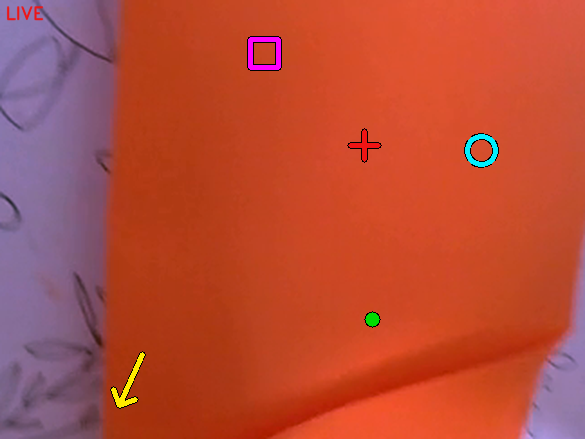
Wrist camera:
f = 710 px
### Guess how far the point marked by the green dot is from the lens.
113 mm

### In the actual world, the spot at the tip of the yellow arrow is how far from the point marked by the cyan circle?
68 mm

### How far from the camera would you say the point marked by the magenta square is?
89 mm

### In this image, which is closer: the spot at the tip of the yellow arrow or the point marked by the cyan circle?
the spot at the tip of the yellow arrow

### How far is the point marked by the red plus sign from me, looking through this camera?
102 mm

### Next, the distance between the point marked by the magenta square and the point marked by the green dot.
46 mm

